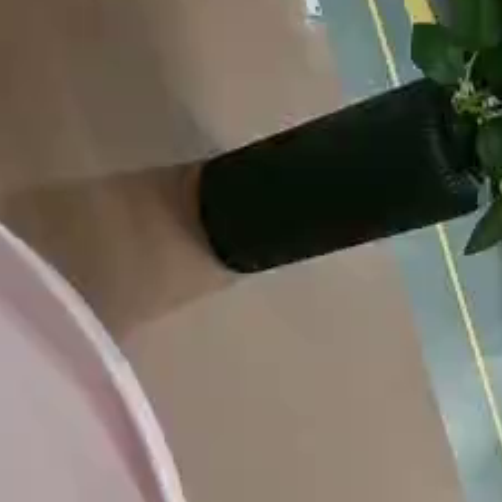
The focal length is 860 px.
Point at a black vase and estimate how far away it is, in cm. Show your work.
Location: (385, 167)
Endpoints: (200, 217), (474, 138)
Size in the image = √((474 − 200)² + (217 − 138)²) = 285 px
Actual size ≈ 20.2 cm
Distance = focal length × actual size / size in the image = 860 × 20.2 / 285 = 61.0 cm
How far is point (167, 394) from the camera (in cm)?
56.8
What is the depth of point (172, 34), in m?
0.660
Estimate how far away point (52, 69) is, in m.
0.542
